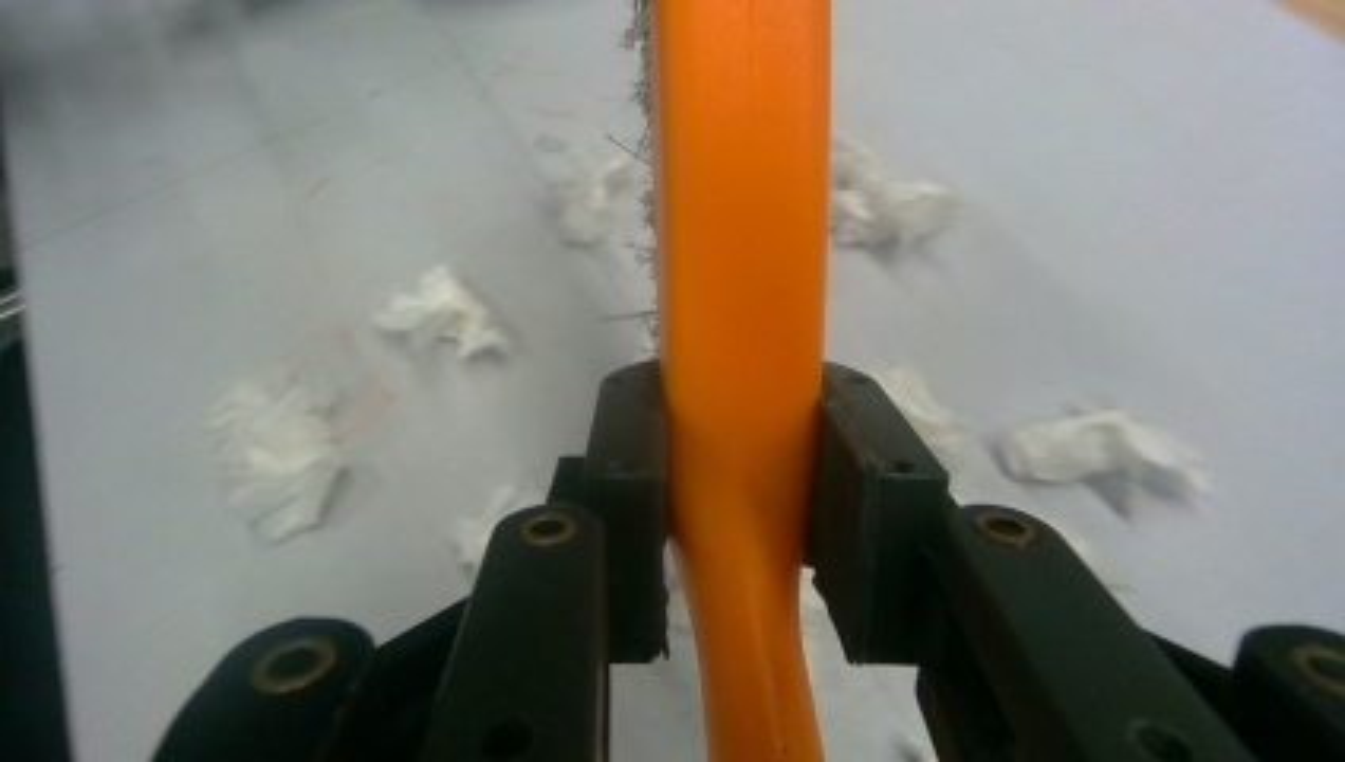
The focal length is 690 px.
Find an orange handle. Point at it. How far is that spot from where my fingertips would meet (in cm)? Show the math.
Where the fingertips would meet: at (725, 433), depth ≈ 11.2 cm
Orange handle: at (740, 49), depth ≈ 8.2 cm
Forward = object depth - fingertip depth = 8.2 - 11.2 = -3.0 cm
Right of the fingertips ≈ -0.1 cm
Down from the fingertips ≈ -4.8 cm
Total distance = sqrt(forward^2 + right^2 + down^2) = sqrt((-3.0)^2 + (-0.1)^2 + (-4.8)^2) = 5.7 cm
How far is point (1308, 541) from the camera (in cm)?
18.7
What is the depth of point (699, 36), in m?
0.082
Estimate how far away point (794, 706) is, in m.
0.096
